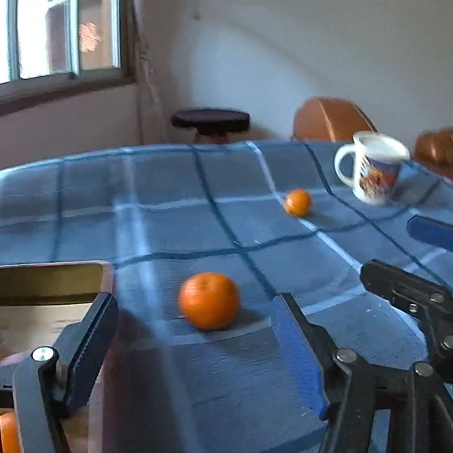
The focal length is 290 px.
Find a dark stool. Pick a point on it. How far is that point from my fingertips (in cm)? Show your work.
Where the fingertips would meet: at (191, 297), depth ≈ 13.1 cm
Dark stool: at (211, 120), depth ≈ 200.5 cm
Ahead = object depth - fingertip depth = 200.5 - 13.1 = 187.4 cm
Right of the fingertips ≈ 13.9 cm
Down from the fingertips ≈ -77.7 cm
Straight-line distance = √(ahead² + right² + down²) = √(187.4² + 13.9² + (-77.7)²) = 203.3 cm
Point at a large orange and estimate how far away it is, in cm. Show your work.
Position in the image: (209, 301)
Edges: (177, 301), (240, 301)
Span in pixels = 240 - 177 = 63 px
True span ≈ 4.8 cm
Depth = focal length · true span / span in pixels = 290 · 4.8 / 63 = 22.1 cm
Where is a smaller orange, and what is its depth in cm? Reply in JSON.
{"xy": [298, 202], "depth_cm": 35.7}
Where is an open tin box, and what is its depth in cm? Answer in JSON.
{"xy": [27, 274], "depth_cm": 21.3}
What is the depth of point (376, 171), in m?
0.368
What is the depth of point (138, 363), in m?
0.184
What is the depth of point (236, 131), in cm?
206.4
